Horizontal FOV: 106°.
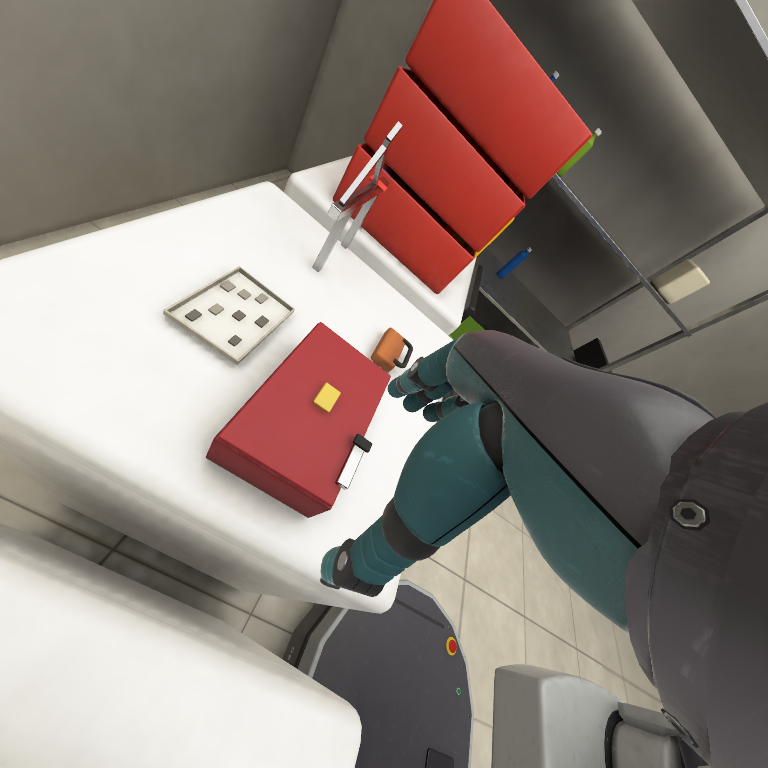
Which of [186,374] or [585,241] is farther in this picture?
[585,241]

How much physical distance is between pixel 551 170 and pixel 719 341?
2667mm

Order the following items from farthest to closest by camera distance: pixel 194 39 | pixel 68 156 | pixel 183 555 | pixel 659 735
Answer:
pixel 194 39 → pixel 68 156 → pixel 183 555 → pixel 659 735

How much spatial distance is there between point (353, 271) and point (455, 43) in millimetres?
444

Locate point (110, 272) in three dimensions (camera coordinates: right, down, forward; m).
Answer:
(-0.341, -0.139, 0.358)

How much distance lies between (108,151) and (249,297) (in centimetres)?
131.8

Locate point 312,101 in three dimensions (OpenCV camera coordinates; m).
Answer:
(-0.488, -1.926, 1.957)

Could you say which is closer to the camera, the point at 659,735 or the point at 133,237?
the point at 133,237

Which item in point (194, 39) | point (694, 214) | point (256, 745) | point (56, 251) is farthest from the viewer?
point (694, 214)

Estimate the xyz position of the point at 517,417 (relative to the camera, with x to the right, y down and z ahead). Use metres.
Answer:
(0.032, 0.008, 0.070)

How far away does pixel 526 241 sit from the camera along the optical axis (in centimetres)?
211.4

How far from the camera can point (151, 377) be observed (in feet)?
1.080

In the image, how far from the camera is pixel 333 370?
0.391m

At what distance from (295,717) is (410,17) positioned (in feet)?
8.815

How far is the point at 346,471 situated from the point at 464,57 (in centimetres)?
77.2

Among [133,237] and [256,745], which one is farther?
[133,237]

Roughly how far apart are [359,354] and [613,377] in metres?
0.382

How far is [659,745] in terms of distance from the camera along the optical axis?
41.7 centimetres

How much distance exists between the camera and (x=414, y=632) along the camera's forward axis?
940mm

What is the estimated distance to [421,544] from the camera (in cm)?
9.2

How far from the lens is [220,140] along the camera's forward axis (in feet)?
5.037

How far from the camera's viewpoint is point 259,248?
521 millimetres

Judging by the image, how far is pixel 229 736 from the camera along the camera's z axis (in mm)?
239
